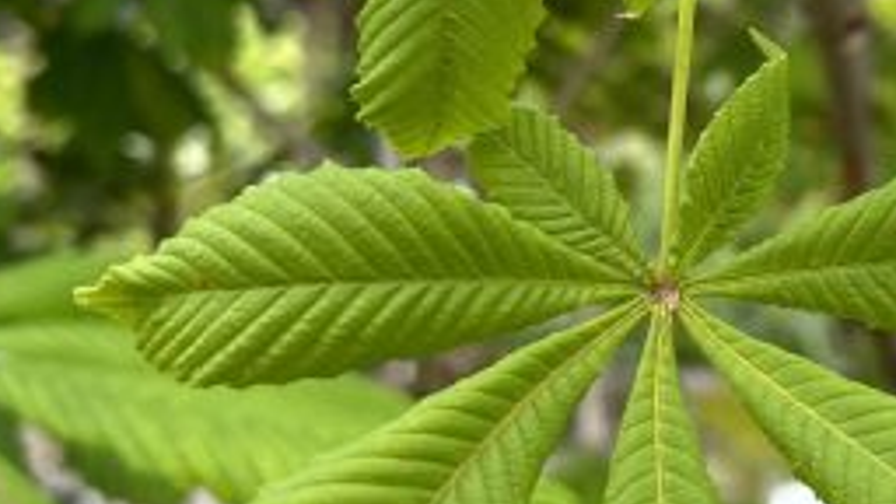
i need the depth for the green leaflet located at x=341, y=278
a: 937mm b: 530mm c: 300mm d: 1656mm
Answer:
b
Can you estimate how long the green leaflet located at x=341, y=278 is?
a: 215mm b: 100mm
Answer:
b
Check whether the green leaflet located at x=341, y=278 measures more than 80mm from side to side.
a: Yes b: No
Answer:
b
